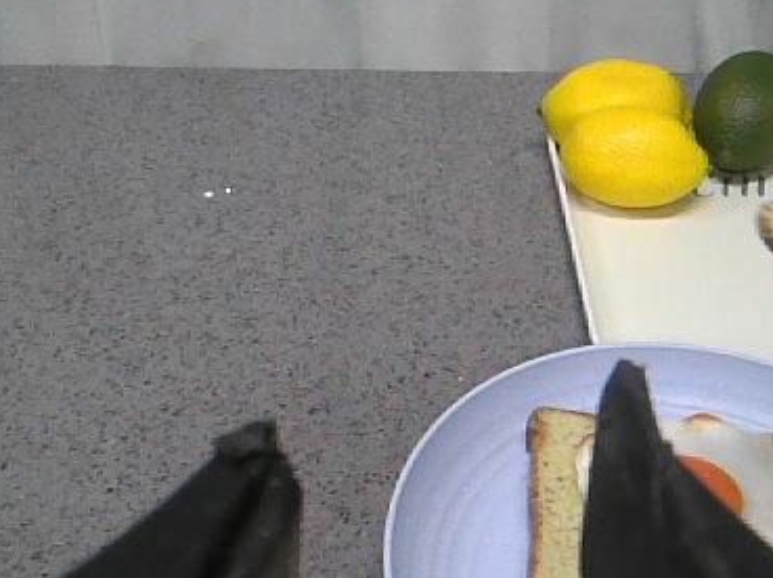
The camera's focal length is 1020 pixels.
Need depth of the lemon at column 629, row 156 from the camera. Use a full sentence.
From the lens, the lemon at column 629, row 156 is about 22.5 inches away.

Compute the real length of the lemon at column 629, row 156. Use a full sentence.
The physical length of the lemon at column 629, row 156 comes to roughly 3.2 inches.

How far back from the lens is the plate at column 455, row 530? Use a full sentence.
Measured from the camera, the plate at column 455, row 530 is 15.4 inches away.

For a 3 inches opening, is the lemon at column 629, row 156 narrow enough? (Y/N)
Y

